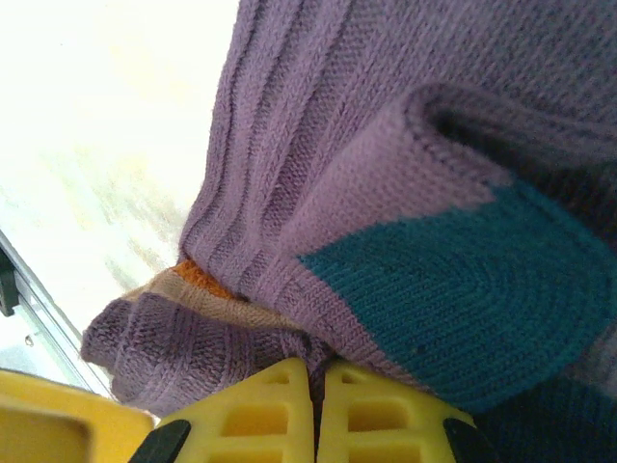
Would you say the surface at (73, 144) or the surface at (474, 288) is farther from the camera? The surface at (73, 144).
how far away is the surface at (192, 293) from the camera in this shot About 10.0 cm.
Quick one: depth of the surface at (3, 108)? About 18.7 cm.
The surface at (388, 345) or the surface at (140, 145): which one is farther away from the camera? The surface at (140, 145).
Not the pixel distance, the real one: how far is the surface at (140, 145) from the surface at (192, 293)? About 5.7 cm.
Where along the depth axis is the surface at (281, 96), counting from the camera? About 7.7 cm.
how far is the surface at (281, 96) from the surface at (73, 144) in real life About 11.9 cm.
